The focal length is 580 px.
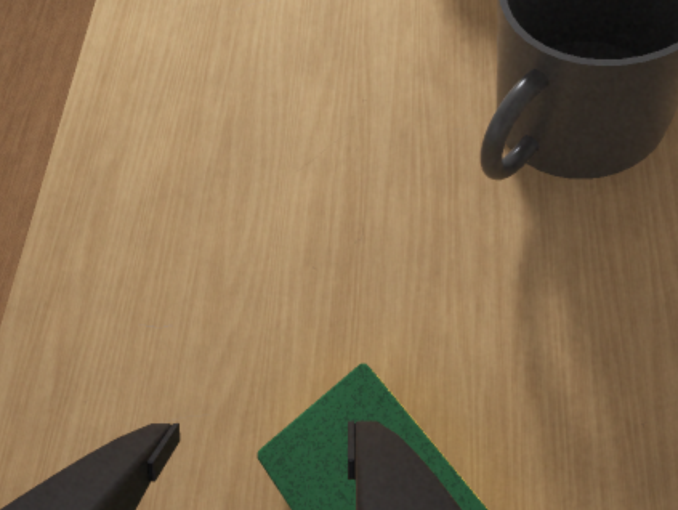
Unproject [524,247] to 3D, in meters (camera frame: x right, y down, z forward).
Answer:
(0.096, -0.004, 0.296)

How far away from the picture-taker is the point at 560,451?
25.7 centimetres

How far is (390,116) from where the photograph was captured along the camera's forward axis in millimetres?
347

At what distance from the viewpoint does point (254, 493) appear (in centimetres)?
28.1

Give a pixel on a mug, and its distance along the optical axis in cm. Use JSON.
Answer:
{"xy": [601, 10], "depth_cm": 30.8}

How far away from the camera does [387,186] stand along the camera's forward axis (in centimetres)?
32.9

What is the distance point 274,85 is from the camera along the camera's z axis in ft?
1.238

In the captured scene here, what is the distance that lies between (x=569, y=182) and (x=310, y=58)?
182mm

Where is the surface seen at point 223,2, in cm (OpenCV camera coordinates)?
(-8.2, -18.0, 41.8)

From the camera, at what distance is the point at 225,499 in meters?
0.283

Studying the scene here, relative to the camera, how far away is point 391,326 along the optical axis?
0.974 feet

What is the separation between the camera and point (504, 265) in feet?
0.969
